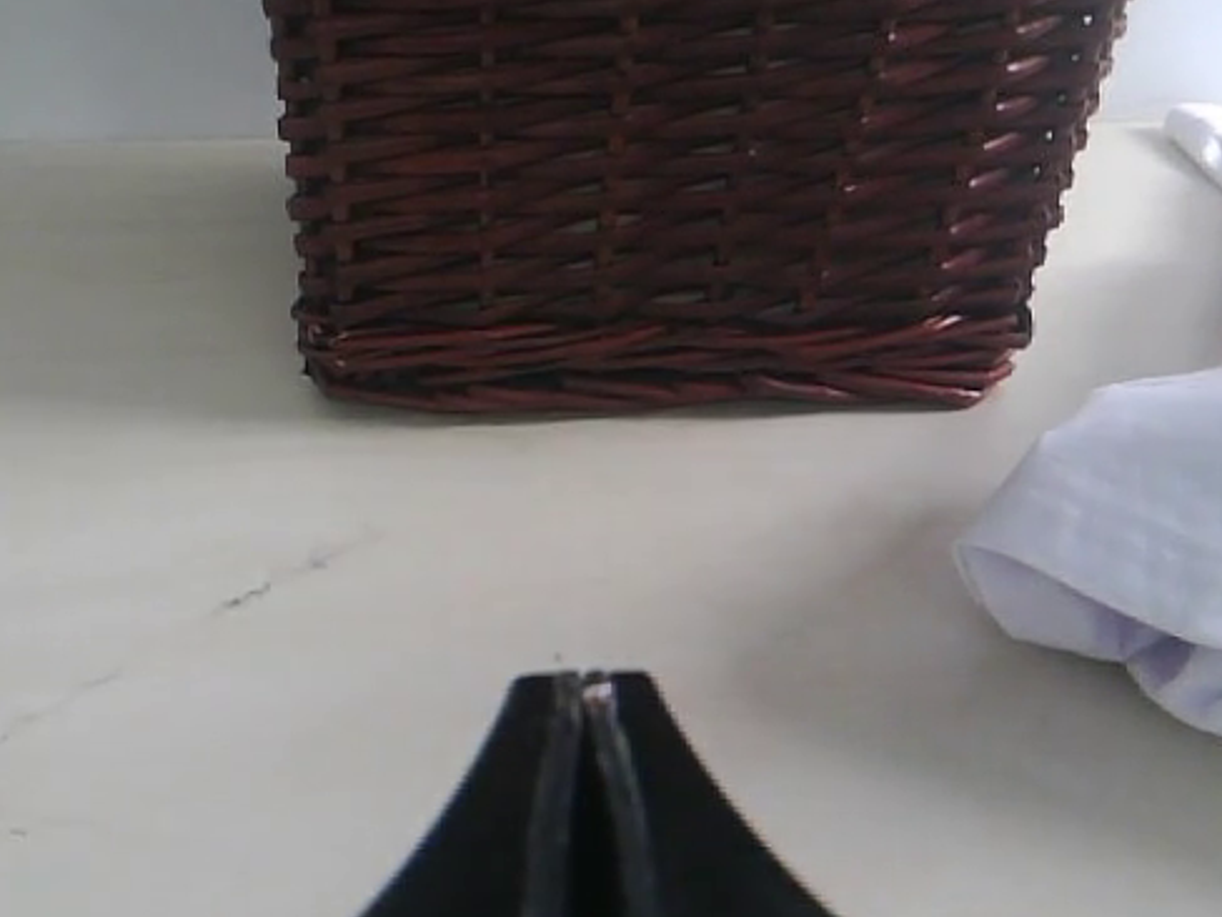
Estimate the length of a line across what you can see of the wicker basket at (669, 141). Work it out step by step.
Physical size ~ 27.5 cm
Opposite edges: (286, 152), (1080, 152)
Size in pixels = 1080 - 286 = 794 px
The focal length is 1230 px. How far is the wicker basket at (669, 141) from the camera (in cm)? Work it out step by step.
Distance = focal length * physical size / size in pixels = 1230 * 27.5 / 794 = 42.6 cm
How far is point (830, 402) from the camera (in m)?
0.479
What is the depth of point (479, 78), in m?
0.380
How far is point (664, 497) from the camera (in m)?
0.425
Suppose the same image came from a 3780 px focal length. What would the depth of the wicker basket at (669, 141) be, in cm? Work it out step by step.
Distance = focal length * physical size / size in pixels = 3780 * 27.5 / 794 = 130.9 cm
